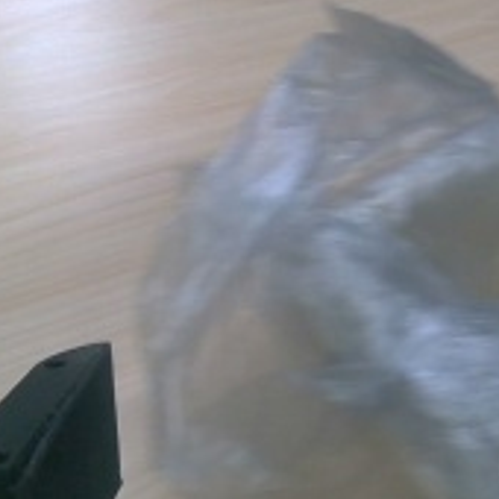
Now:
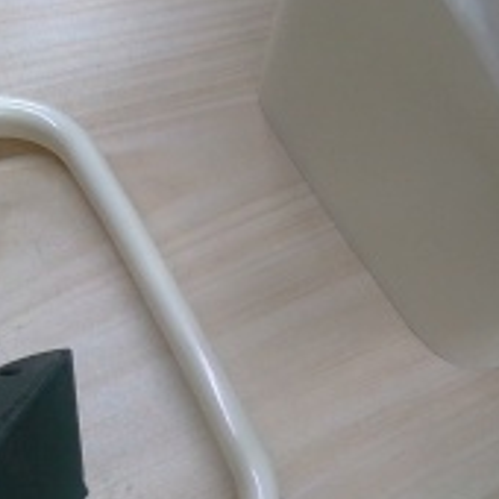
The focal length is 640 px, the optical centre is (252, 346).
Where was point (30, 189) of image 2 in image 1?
out of view
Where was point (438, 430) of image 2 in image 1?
out of view
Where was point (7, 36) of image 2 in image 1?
out of view
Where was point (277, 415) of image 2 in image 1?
out of view
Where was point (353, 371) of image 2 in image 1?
out of view
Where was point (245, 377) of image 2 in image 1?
out of view
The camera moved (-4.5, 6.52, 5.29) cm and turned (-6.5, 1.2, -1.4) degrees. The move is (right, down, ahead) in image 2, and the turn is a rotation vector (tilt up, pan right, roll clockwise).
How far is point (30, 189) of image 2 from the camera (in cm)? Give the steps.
Same point in image 1: out of view, so can't triangulate
Estimated depth ≈ 19.4 cm
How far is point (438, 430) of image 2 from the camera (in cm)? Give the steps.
Same point in image 1: out of view, so can't triangulate
Estimated depth ≈ 19.9 cm
